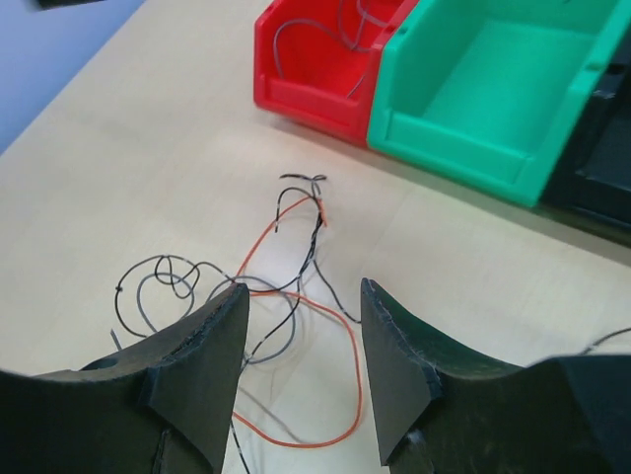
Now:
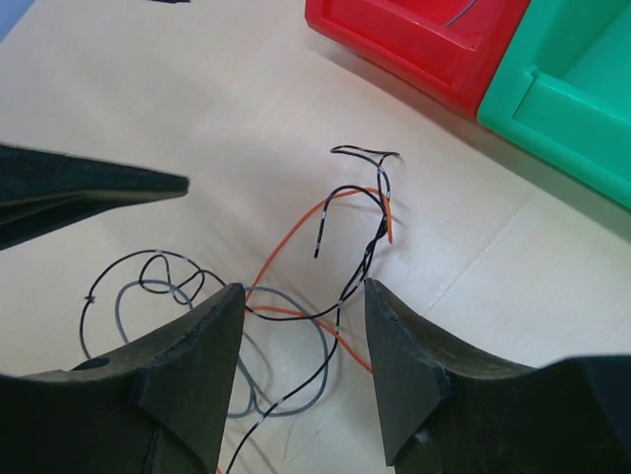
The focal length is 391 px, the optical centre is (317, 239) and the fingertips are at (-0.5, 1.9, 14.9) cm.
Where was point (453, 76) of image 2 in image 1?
[349, 122]
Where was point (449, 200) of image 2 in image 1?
[361, 200]
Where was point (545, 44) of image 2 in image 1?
[393, 96]
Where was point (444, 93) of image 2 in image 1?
[346, 133]
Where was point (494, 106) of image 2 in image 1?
[374, 134]
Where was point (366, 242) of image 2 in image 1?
[311, 232]
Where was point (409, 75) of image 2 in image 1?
[324, 126]
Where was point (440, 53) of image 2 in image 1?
[339, 110]
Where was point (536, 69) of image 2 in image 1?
[392, 109]
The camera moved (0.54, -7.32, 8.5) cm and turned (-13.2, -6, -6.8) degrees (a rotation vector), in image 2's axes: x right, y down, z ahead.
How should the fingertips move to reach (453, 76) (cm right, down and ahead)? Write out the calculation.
In image 1: (349, 122)
Lens distortion: small
Without the rotation = (349, 122) rotated by (13.2, 6, 6.8) degrees = (418, 20)
Disparity in y = 20 - 76 = -56 px
Pixels from centre = 20 - 239 = -219 px
Depth = (focal length × move down - pixels from centre × move ahead) / disparity = (391 × (-7.32) - (-219) × 8.5) / (-56) = (-2862.12 - (-1861.5)) / (-56) = -1000.62 / (-56) = 17.9 cm
Right of the camera = (x - centre x) × depth / focal length = (453 - 317) × 17.9 / 391 = 6.2 cm
Down from the camera = (y - centre y) × depth / focal length = (76 - 239) × 17.9 / 391 = -7.5 cm
From the fingertips = (right, down, depth) - fingertips = (6.2, -7.5, 17.9) - (-0.5, 1.9, 14.9) = (6.7, -9.4, 3.0) cm
Between the fingers? no
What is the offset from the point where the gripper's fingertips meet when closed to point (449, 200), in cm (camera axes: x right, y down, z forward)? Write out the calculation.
In image 1: (361, 200)
Lens distortion: small
Without the rotation = (361, 200) rotated by (13.2, 6, 6.8) degrees = (417, 112)
Disparity in y = 112 - 200 = -88 px
Pixels from centre = 112 - 239 = -127 px
Depth = (focal length × move down - pixels from centre × move ahead) / disparity = (391 × (-7.32) - (-127) × 8.5) / (-88) = (-2862.12 - (-1079.5)) / (-88) = -1782.62 / (-88) = 20.3 cm
Right of the camera = (x - centre x) × depth / focal length = (449 - 317) × 20.3 / 391 = 6.9 cm
Down from the camera = (y - centre y) × depth / focal length = (200 - 239) × 20.3 / 391 = -2.0 cm
From the fingertips = (right, down, depth) - fingertips = (6.9, -2.0, 20.3) - (-0.5, 1.9, 14.9) = (7.4, -3.9, 5.4) cm
Between the fingers? no
